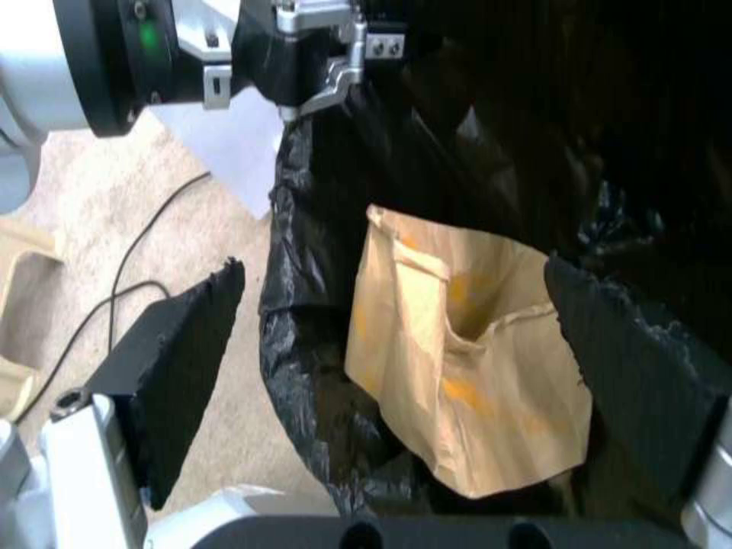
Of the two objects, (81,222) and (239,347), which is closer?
(239,347)

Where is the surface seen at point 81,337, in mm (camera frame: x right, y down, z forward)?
(-654, 110, 851)

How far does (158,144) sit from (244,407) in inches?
24.94

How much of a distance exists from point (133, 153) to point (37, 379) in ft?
1.545

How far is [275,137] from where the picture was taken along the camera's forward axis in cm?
62.6

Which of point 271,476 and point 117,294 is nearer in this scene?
point 271,476

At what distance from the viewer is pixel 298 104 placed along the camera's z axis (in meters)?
0.216

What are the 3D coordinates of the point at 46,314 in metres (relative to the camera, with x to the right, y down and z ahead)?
(-0.804, 0.077, 0.930)

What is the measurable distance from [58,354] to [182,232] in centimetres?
37.6

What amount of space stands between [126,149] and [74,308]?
34.9cm

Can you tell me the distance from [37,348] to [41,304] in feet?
0.326

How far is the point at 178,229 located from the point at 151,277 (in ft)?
0.322

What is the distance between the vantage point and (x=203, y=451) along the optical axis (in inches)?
25.45

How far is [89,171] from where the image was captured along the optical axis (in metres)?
1.060

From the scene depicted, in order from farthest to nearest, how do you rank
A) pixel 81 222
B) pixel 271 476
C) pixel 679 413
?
pixel 81 222 > pixel 271 476 > pixel 679 413

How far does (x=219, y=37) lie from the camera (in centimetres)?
19.8

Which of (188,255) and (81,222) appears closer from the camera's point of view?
(188,255)

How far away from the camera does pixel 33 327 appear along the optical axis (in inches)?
36.66

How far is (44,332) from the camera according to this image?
0.908 meters

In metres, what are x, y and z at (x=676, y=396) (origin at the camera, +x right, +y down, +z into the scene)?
(0.066, 0.019, 0.078)

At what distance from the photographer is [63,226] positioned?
3.342 feet

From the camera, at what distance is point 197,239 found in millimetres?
806

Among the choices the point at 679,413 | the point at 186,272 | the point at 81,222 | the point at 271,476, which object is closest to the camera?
the point at 679,413
